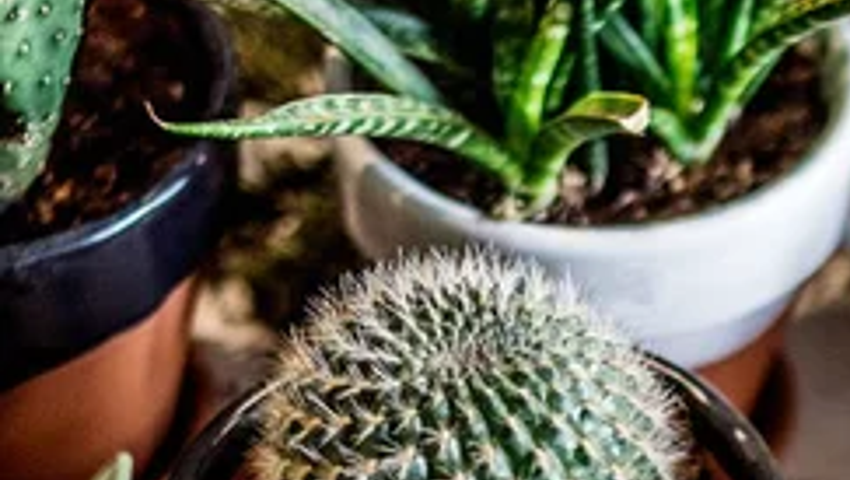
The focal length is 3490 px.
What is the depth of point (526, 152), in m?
0.657
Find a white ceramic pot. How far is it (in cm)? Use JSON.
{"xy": [659, 257], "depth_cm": 66.0}
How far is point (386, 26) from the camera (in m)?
0.653
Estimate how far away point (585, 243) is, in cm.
65.4
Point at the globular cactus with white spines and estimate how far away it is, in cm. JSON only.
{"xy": [466, 467], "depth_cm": 57.6}
